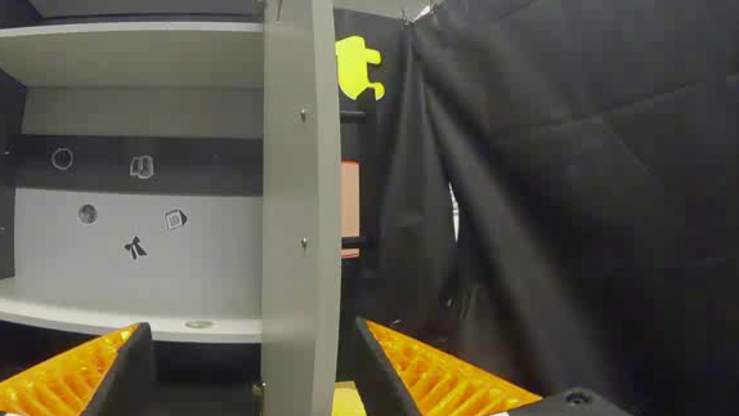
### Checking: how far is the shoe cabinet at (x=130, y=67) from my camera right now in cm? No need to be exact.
It's 58 centimeters away.

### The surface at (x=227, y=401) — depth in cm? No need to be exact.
That's 58 centimeters.

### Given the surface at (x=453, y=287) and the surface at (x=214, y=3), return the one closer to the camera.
The surface at (x=214, y=3) is nearer the lens.

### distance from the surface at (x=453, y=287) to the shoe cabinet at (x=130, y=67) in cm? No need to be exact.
About 112 centimeters apart.

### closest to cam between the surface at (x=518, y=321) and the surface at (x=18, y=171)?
The surface at (x=18, y=171) is nearer.

